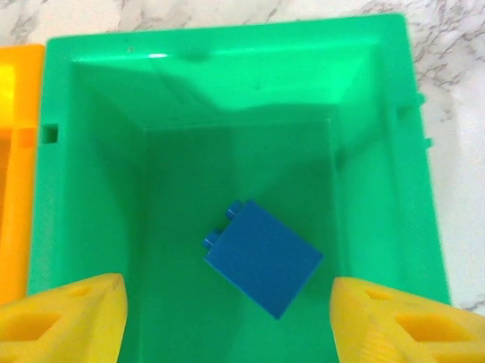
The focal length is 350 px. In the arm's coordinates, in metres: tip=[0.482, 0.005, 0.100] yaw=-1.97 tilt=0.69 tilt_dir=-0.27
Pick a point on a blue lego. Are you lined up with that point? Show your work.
Blue lego: at (257, 253)
Going straight down, the gripper lands at: (242, 279)
Offset right in the image: about 0.006 m
Offset up in the image: about 0.010 m
Image right, in the arm's axes = (cos(yaw), sin(yaw)) = (cos(-1.97), sin(-1.97)) = (-0.389, -0.921)
Image up, in the arm's axes = (-sin(yaw), cos(yaw)) = (0.921, -0.389)
Move = offset right * image right + offset up * image up = 0.006 * (-0.389, -0.921) + 0.010 * (0.921, -0.389) = (0.007, -0.009) m
New position = tip + move = (0.482, 0.005) + (0.007, -0.009) = (0.489, -0.004) m
Distance to move = sqrt(0.007^2 + (-0.009)^2) = 0.011 m
Lined up (within 0.02 m)? 0.011 < 0.02, so yes
